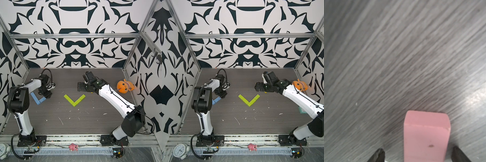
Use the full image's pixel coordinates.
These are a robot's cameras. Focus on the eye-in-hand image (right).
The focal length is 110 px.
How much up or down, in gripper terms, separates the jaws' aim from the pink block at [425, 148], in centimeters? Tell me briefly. Around 2.6 centimeters up, I think.
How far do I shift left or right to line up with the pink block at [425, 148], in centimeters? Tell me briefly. Maybe 0.6 centimeters to the right.
